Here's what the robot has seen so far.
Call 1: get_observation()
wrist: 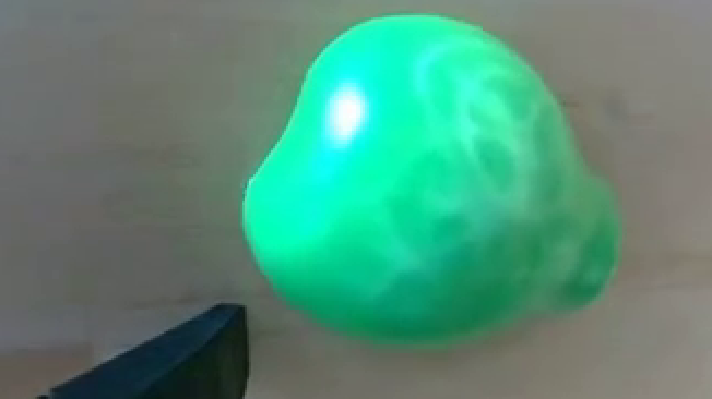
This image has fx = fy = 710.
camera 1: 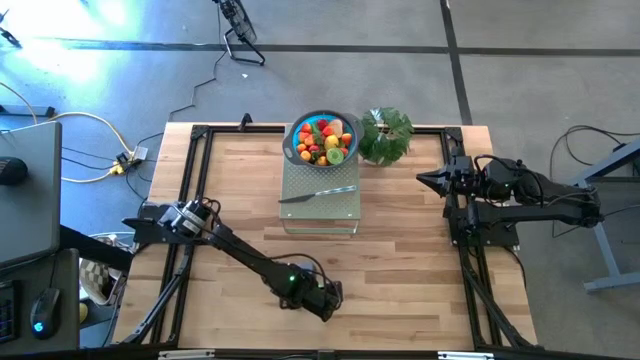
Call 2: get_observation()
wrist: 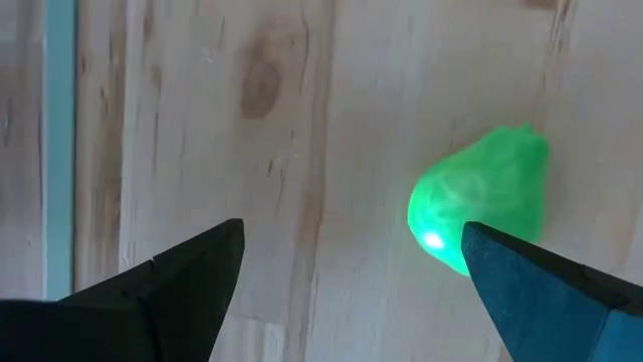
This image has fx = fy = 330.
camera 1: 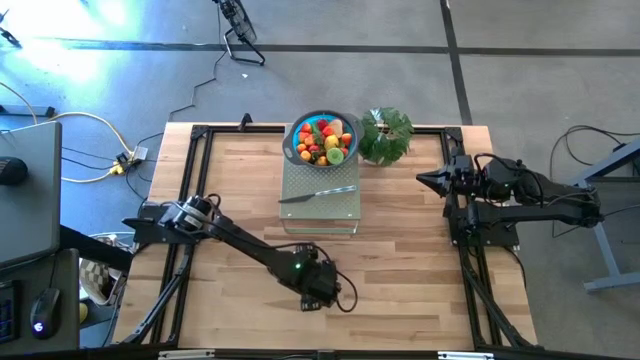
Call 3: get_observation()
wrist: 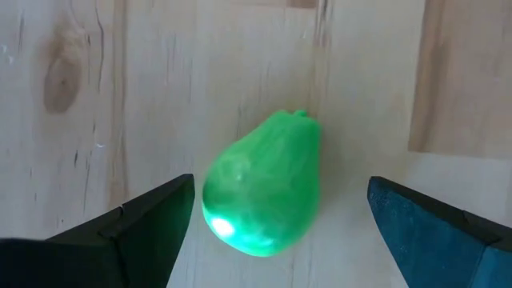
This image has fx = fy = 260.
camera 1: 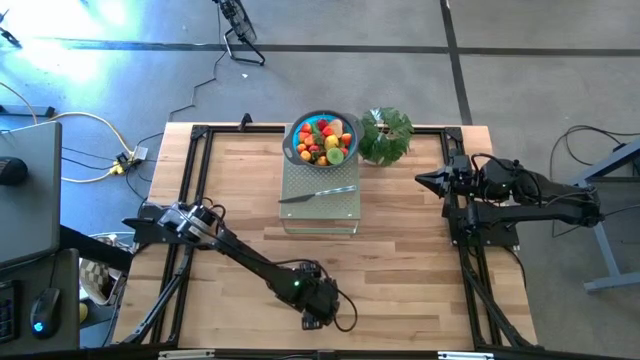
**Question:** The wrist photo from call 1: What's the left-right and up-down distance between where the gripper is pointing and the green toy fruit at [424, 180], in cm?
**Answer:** 0.9cm to the left; 3.2cm up

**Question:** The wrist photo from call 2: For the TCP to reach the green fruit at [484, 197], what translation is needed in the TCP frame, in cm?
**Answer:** 4.6cm to the right; 1.3cm up; 0.8cm forward

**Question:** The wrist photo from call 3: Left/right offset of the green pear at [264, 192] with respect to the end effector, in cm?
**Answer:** 0.8cm to the left

